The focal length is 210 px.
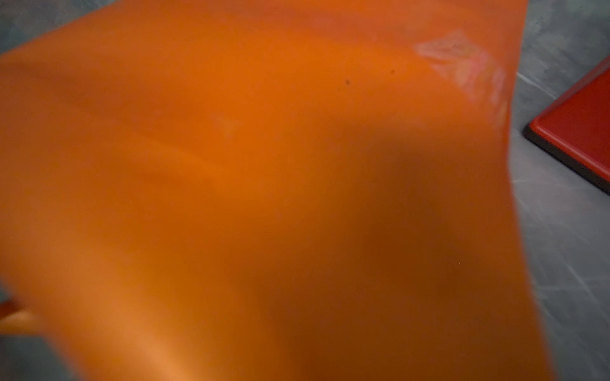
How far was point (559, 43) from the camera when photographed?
7.46 inches

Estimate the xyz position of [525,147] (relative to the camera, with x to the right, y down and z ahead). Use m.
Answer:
(0.135, -0.023, 0.138)

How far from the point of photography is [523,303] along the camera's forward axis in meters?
0.097

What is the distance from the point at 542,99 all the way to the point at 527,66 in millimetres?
38

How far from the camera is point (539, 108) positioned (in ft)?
0.498

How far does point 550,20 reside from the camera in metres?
0.209

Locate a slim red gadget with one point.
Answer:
(580, 126)

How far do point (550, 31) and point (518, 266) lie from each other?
232 millimetres

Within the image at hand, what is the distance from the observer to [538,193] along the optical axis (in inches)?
4.81

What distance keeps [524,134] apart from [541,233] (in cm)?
6.7

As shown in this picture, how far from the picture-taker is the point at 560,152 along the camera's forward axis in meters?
0.128

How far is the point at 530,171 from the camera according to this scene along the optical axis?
0.425ft

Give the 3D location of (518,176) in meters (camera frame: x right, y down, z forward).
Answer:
(0.121, -0.004, 0.128)

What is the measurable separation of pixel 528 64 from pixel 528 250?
159 millimetres

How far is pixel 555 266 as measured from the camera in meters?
0.103
